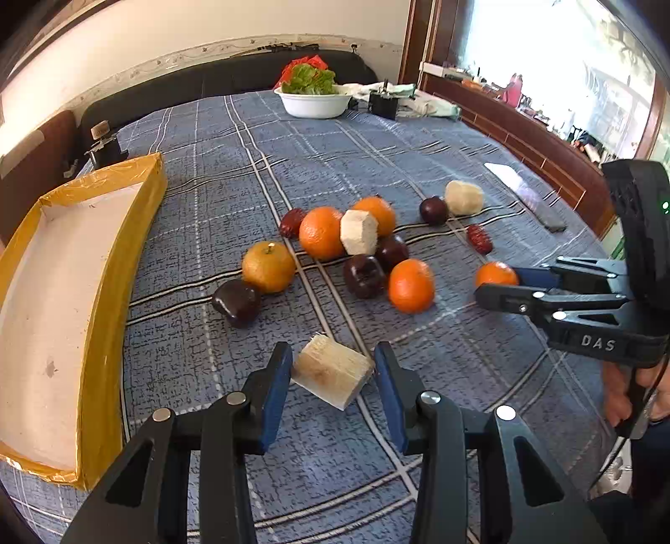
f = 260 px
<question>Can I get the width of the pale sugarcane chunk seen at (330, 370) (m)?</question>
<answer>My estimate is 0.032 meters.</answer>
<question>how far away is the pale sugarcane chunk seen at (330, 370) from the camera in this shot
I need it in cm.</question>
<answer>I'd estimate 10.9 centimeters.</answer>
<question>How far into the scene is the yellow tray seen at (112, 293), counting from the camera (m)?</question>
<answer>Close to 0.122 meters.</answer>
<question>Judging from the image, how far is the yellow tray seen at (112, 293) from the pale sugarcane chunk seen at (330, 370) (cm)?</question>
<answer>About 14.7 centimeters apart.</answer>
